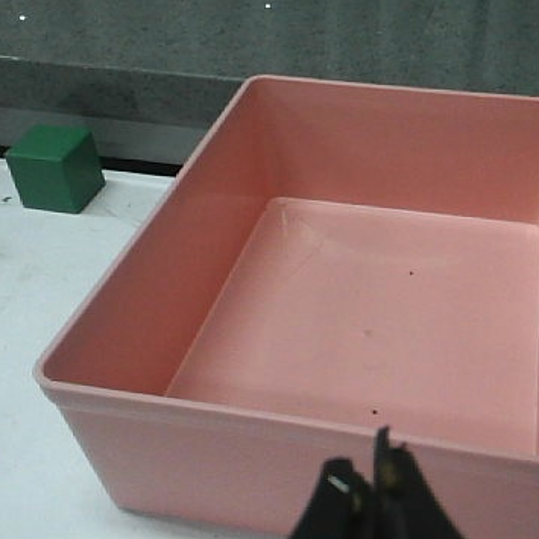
Ignore everything else; how wide is the green cube (cm)? Digits only.
6.5

How far is the pink bin from where the picture was taken (cm)? Digits only.
54.1

If I'm looking through this camera, how far away is the green cube (cm)? Digits only.
56.7

